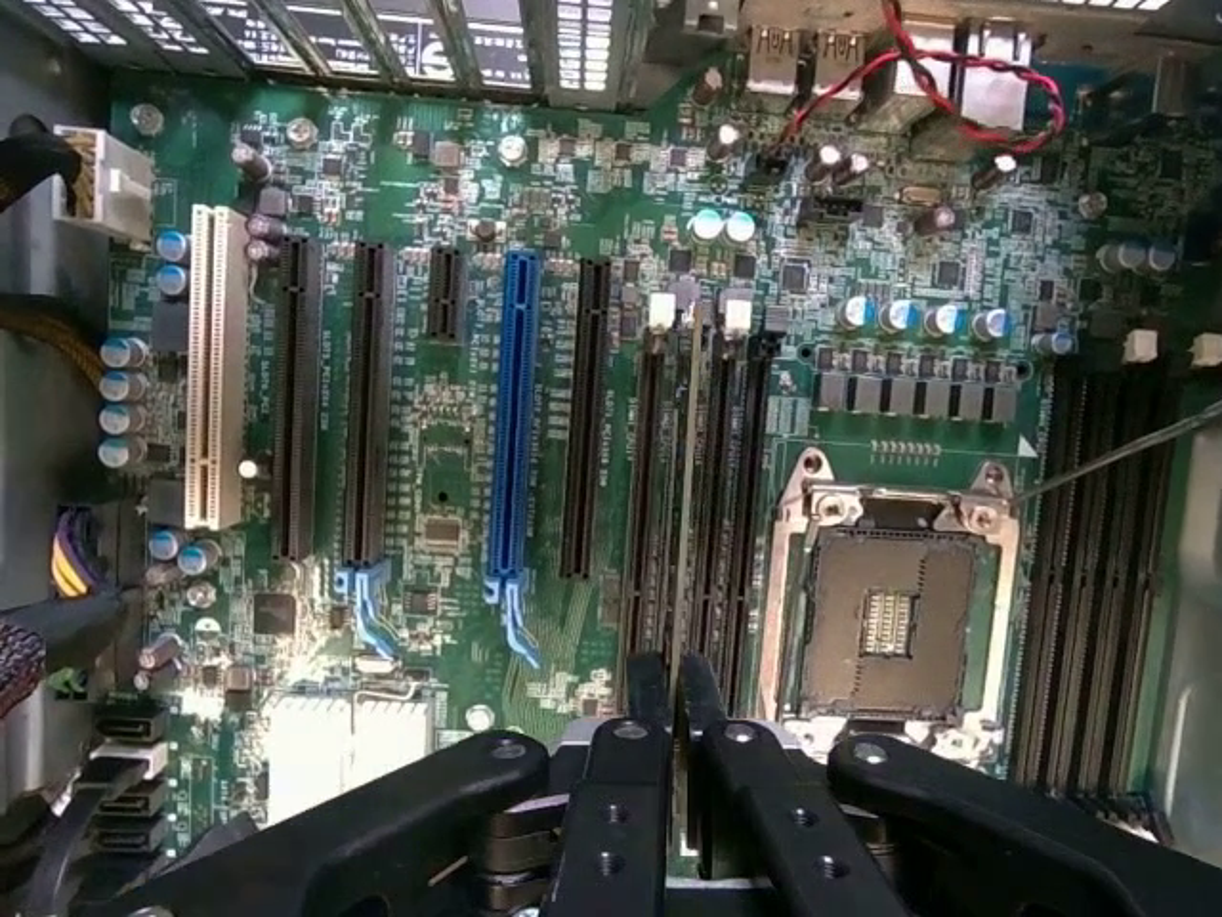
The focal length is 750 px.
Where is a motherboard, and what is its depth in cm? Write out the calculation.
Location: (524, 400)
Edge pixels: (106, 463), (1049, 434)
Size in pixels = √((1049 - 106)² + (463 - 434)²) = 943 px
Real size ≈ 27.4 cm
Depth = focal length · real size / size in pixels = 750 · 27.4 / 943 = 21.8 cm
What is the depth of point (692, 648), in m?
0.226
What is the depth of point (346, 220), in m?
0.212
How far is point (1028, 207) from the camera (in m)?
0.222
